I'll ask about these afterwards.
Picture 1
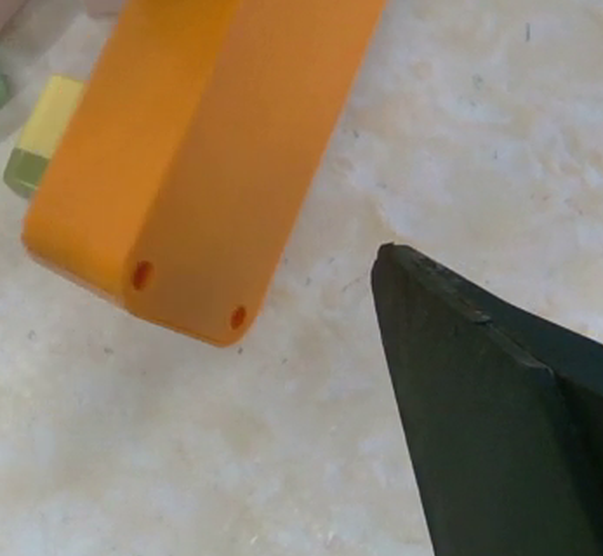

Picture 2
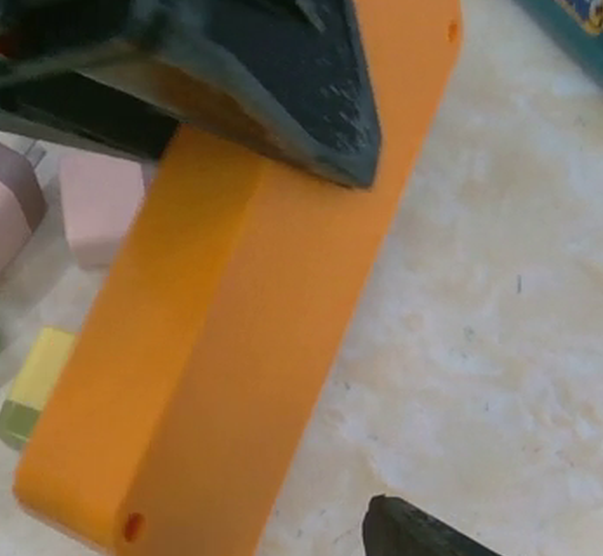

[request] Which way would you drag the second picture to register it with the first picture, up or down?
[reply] up
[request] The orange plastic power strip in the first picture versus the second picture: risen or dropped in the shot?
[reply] risen
